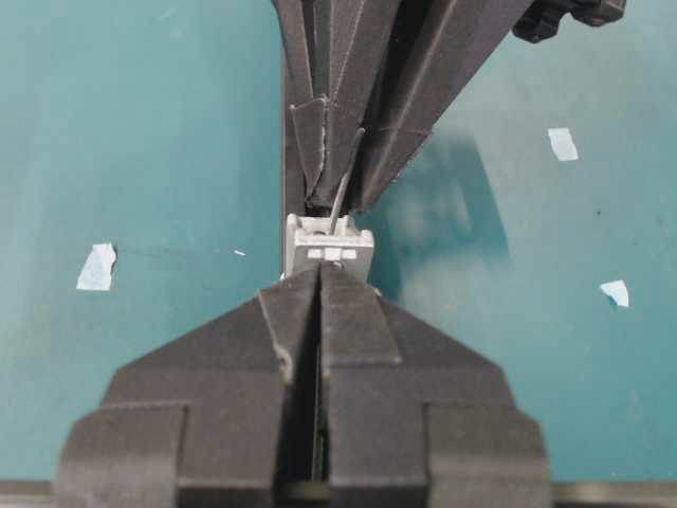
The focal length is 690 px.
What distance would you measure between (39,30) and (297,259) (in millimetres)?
188

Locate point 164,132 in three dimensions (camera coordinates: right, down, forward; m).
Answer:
(-0.065, -0.050, 0.263)

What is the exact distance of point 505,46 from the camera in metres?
0.32

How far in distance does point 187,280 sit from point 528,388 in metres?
0.12

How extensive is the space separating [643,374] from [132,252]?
6.85 inches

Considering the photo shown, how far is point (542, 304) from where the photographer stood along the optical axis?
0.24 m

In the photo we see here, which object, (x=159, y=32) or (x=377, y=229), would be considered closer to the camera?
(x=377, y=229)

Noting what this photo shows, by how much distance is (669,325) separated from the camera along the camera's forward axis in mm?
238

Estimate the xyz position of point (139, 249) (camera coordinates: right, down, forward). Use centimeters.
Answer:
(-6.6, -0.5, 23.2)

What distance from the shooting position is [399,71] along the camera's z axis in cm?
15.2

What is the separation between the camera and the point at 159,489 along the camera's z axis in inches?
2.63

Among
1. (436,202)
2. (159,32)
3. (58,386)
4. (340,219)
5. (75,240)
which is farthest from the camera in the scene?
(159,32)

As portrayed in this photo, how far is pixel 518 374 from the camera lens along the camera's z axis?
220mm

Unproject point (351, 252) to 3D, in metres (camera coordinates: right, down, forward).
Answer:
(0.004, -0.003, 0.177)

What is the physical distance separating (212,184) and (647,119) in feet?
0.62

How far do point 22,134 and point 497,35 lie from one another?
7.28 inches

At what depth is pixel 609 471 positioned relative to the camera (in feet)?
0.67

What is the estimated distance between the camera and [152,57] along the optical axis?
0.941 ft

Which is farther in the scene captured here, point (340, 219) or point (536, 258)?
point (536, 258)

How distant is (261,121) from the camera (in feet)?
0.89

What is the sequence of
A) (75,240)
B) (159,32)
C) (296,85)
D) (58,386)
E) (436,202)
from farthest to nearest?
(159,32) > (436,202) > (75,240) > (58,386) > (296,85)

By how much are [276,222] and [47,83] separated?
0.11 m

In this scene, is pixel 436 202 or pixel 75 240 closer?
pixel 75 240
